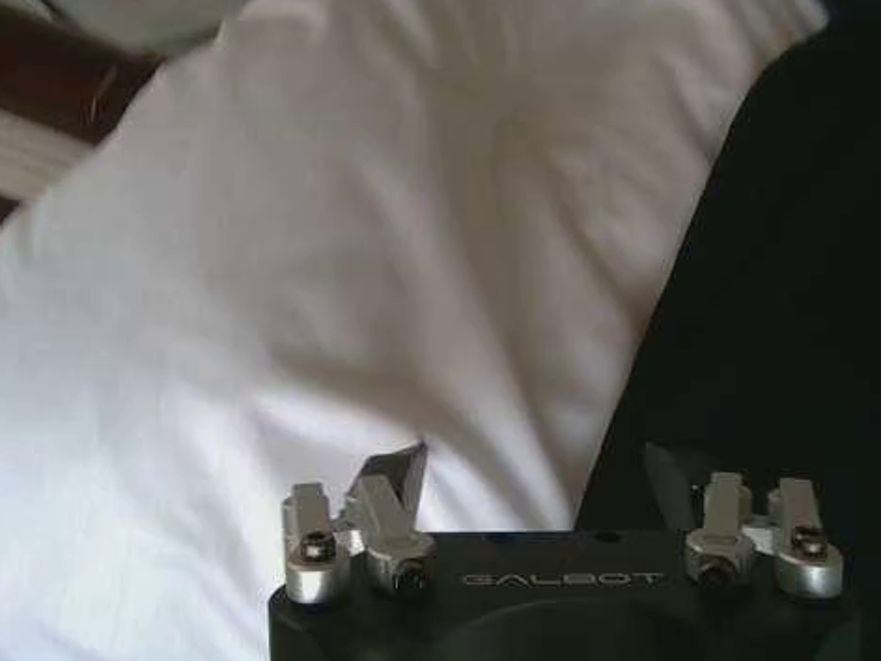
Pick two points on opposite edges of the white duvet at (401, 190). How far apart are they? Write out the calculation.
True size ≈ 22.4 cm
Endpoints: (240, 18), (609, 412)
Size in pixels = √((609 - 240)² + (412 - 18)²) = 540 px
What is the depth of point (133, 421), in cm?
22.2
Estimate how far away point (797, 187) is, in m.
0.357
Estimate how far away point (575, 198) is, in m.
0.341
